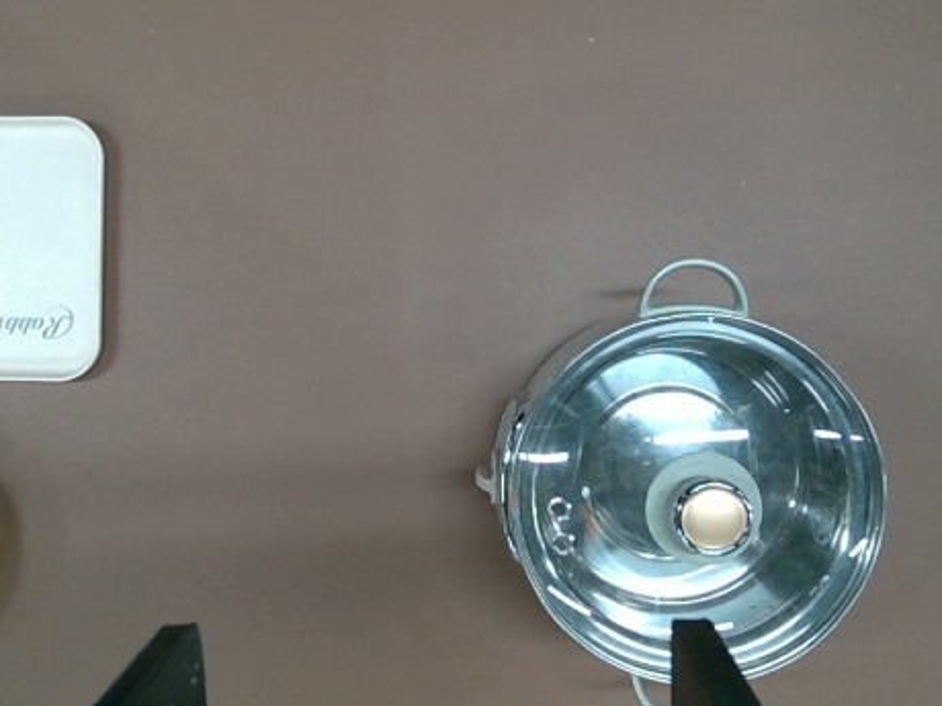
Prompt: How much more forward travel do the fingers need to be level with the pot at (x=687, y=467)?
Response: 312 mm

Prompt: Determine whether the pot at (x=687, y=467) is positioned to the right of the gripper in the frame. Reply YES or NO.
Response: YES

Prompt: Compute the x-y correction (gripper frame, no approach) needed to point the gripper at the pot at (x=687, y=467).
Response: right 133 mm, down 50 mm

